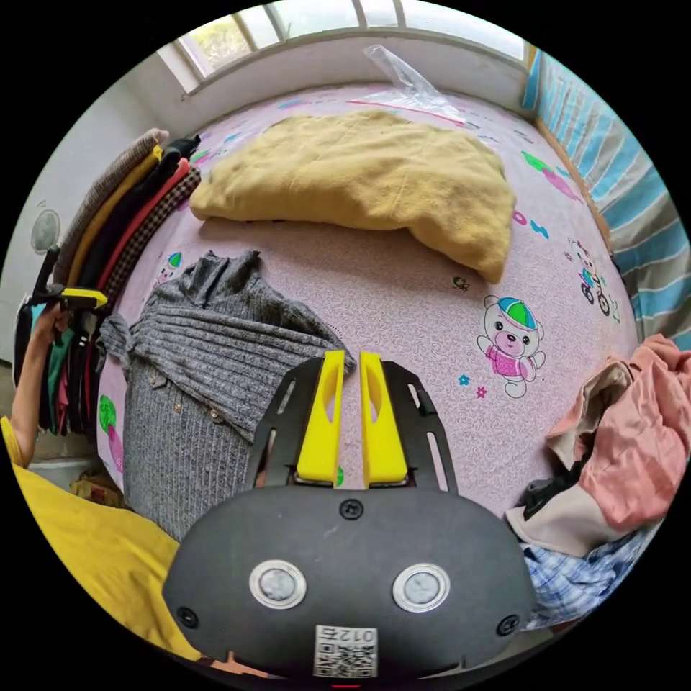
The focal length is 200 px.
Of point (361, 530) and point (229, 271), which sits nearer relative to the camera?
point (361, 530)

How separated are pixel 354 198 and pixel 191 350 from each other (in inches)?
13.17

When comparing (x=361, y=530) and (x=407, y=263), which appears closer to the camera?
(x=361, y=530)

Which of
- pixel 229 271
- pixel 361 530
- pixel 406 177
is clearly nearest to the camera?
pixel 361 530

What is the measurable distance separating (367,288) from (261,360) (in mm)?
176

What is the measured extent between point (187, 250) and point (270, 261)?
0.262 m

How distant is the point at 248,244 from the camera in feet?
1.040

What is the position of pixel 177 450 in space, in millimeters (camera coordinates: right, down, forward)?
(-289, 168, 247)

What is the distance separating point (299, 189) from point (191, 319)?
0.269m

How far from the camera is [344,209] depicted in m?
0.224

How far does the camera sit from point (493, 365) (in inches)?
9.16

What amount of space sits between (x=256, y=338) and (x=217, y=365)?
7.8 cm

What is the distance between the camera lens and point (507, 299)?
24.6cm

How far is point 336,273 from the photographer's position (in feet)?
0.925

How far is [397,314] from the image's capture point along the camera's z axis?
26.0 cm

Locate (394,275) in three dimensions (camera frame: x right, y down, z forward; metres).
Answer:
(0.068, -0.110, 0.271)

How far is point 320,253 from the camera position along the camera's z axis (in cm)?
29.2

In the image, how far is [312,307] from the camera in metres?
0.276

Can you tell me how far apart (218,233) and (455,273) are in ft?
1.528

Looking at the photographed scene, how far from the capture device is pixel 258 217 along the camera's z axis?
0.284m

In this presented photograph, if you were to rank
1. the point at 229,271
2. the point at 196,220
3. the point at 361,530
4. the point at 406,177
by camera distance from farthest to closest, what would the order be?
the point at 196,220
the point at 229,271
the point at 406,177
the point at 361,530

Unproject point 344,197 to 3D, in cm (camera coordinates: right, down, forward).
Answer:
(-0.2, -19.6, 21.2)

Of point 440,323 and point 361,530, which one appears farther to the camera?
point 440,323
